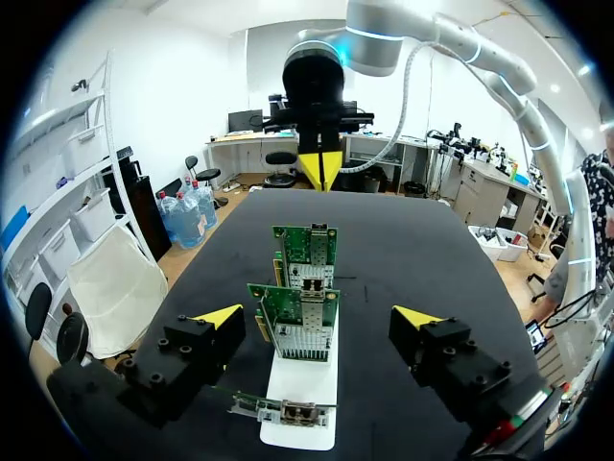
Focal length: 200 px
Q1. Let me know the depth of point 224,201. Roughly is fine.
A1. approximately 229 centimeters

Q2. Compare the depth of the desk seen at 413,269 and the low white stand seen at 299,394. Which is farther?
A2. the desk

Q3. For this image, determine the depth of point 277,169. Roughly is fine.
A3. approximately 305 centimeters

